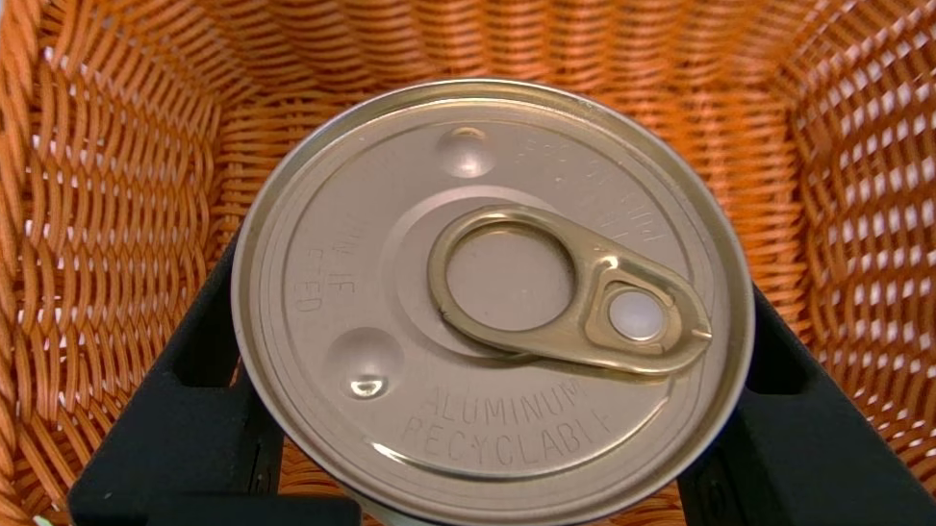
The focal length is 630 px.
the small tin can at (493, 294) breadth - 6.6 cm
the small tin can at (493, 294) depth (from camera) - 8.2 cm
